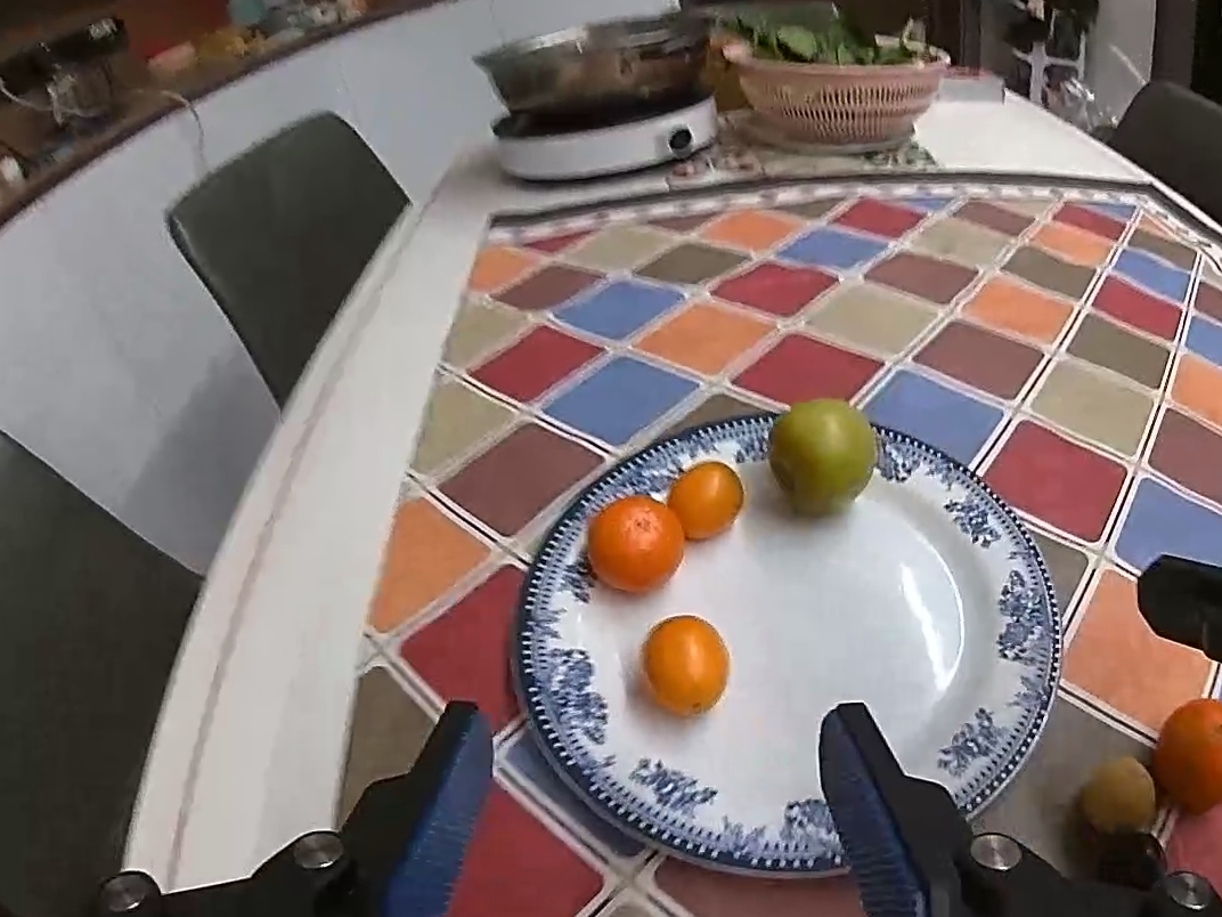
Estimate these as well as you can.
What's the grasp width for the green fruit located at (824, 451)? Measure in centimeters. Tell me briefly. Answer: roughly 4.7cm
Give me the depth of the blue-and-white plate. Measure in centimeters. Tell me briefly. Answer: About 26.9cm.
